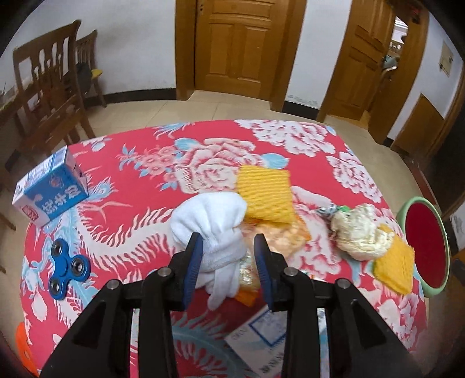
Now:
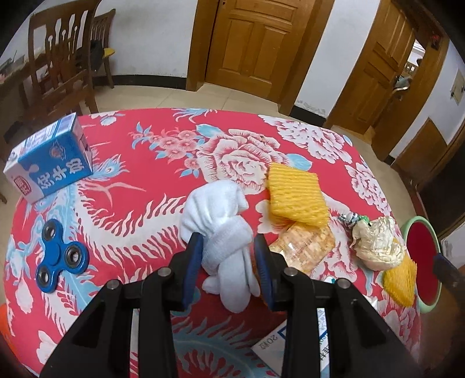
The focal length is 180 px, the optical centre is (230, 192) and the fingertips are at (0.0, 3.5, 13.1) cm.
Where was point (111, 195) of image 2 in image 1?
[105, 213]
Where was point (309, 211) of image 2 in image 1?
[271, 209]
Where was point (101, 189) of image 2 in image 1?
[97, 209]
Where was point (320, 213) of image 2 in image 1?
[283, 209]
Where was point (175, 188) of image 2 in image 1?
[156, 201]
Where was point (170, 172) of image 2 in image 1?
[152, 187]
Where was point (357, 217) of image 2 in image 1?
[334, 208]
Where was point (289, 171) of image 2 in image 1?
[258, 172]
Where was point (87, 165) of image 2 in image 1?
[83, 190]
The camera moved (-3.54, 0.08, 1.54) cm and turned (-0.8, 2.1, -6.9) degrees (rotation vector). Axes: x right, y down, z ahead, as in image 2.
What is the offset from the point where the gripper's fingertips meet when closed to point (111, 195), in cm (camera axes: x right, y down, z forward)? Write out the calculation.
In image 1: (105, 213)
Lens distortion: too large to triangulate
Depth by eye: about 14.6 cm
Right of the camera: about -11.6 cm
Down from the camera: about 0.3 cm
From the fingertips = (right, down, depth) - fingertips = (-11.6, 0.3, 14.6) - (0.0, 3.5, 13.1) = (-11.6, -3.2, 1.5) cm
If I closed now, would that point be between the fingertips? no
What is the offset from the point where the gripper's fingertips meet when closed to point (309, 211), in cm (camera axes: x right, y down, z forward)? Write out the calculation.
In image 1: (271, 209)
Lens distortion: too large to triangulate
Depth by eye: about 13.8 cm
Right of the camera: about 6.6 cm
Down from the camera: about 1.6 cm
From the fingertips = (right, down, depth) - fingertips = (6.6, 1.6, 13.8) - (0.0, 3.5, 13.1) = (6.6, -1.9, 0.7) cm
If I closed now, would that point be between the fingertips? no
